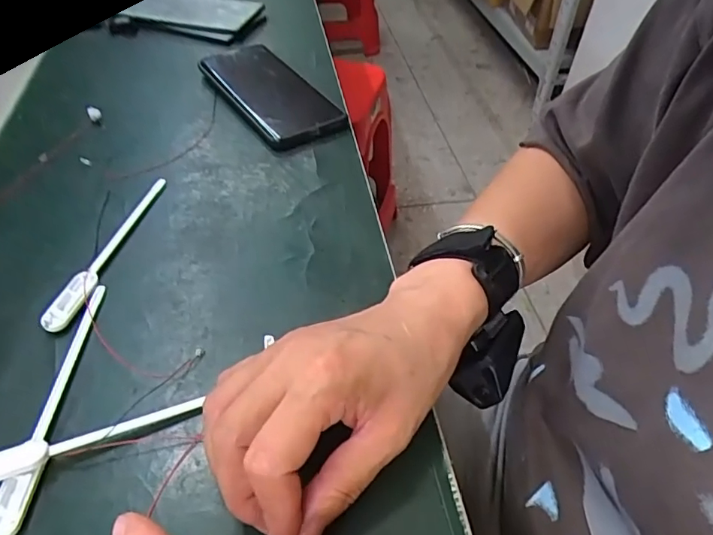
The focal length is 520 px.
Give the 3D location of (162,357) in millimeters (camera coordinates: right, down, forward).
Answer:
(-110, 51, 291)

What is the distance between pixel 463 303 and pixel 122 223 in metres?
0.24

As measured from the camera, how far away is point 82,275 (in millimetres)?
324

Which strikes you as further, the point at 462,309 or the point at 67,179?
the point at 67,179

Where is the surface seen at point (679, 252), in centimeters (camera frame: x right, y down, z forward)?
(15.0, -0.7, 23.9)

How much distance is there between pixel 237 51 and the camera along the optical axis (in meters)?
0.53

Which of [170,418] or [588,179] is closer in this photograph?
[170,418]

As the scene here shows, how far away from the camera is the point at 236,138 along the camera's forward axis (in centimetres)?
43.7

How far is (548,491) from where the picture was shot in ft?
1.03

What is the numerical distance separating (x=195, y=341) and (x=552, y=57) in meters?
1.61

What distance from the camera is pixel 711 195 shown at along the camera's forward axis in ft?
0.74

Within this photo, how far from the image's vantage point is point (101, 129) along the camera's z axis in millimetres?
445

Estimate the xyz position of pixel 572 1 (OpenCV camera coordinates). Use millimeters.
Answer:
(627, -772, 1499)

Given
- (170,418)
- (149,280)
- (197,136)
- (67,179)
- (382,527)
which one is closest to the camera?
(382,527)

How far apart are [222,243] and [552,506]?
269mm

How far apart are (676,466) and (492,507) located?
20.1 centimetres

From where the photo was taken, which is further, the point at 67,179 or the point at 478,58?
the point at 478,58

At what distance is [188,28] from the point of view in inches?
22.88

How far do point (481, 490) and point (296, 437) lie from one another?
0.873 feet

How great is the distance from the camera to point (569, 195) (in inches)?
13.70

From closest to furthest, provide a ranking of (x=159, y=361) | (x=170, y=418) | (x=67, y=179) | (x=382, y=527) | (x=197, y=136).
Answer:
(x=382, y=527) < (x=170, y=418) < (x=159, y=361) < (x=67, y=179) < (x=197, y=136)

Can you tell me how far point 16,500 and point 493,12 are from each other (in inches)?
78.58

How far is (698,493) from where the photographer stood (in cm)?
21.9
